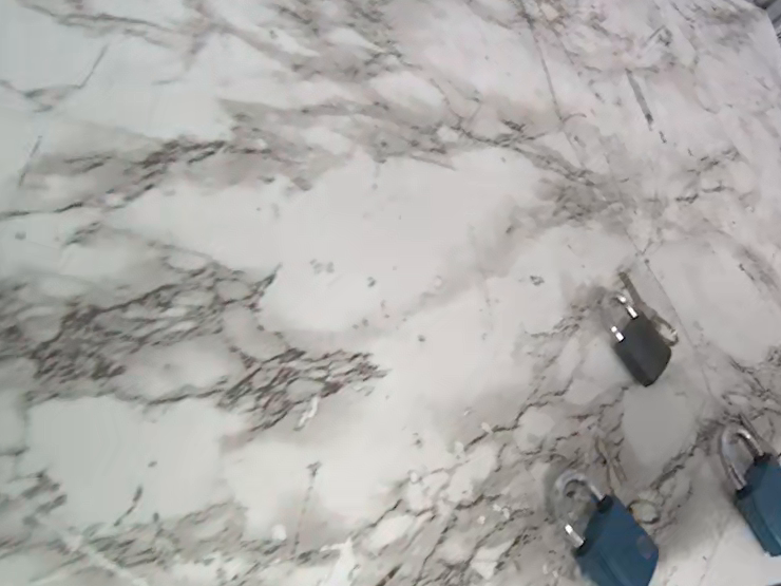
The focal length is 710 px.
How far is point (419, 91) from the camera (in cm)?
36.9
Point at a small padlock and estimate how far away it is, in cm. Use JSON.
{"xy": [763, 494], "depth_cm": 40.5}
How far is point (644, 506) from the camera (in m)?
0.36
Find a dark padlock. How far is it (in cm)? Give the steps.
Pixel: (644, 336)
Edge pixels: (609, 300), (665, 367)
Size in pixels = √((665 - 609)² + (367 - 300)²) = 87 px
Real size ≈ 4.7 cm
Distance from the camera = focal length × real size / size in pixels = 710 × 4.7 / 87 = 38.4 cm
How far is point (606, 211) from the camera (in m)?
0.43
